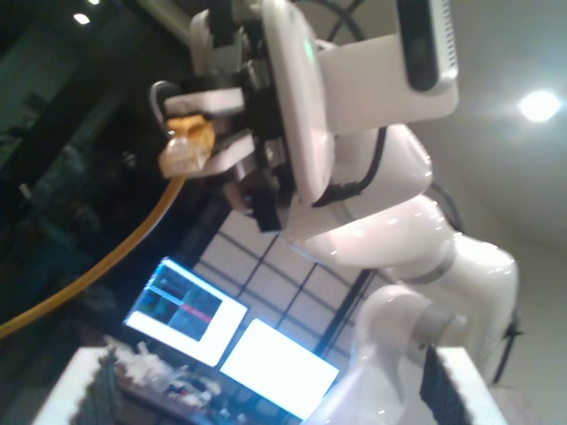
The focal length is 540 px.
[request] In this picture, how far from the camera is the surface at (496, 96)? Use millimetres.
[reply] 2471
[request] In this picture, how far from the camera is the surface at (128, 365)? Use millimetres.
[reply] 1777
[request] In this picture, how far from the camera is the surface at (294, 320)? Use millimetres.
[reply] 2474
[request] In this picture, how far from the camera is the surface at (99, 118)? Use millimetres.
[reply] 2407
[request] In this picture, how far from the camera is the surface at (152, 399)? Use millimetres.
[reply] 1658
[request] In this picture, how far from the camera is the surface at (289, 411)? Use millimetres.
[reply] 2254
